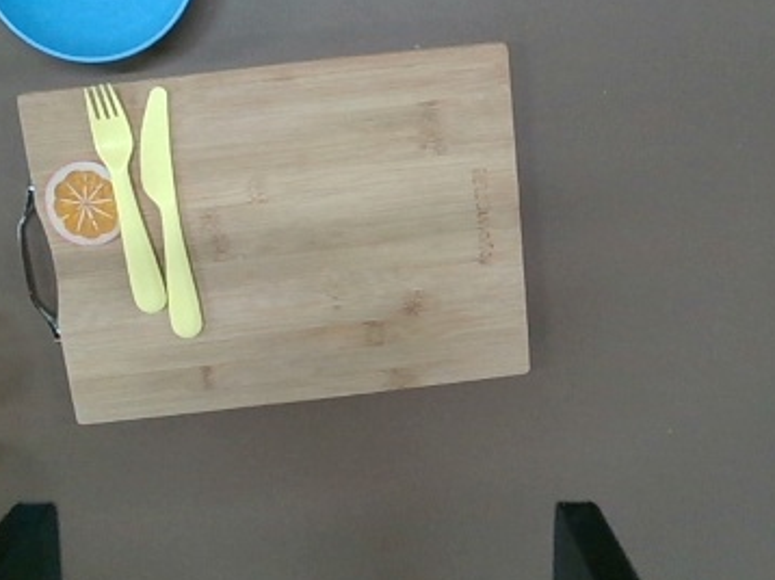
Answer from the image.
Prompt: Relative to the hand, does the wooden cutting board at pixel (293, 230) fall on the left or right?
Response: The wooden cutting board at pixel (293, 230)? left.

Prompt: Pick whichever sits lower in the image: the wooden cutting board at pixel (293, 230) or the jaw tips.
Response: In the image, the jaw tips appear lower than the wooden cutting board at pixel (293, 230).

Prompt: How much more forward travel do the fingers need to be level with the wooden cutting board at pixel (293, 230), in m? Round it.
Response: 0.41 m along the approach axis.

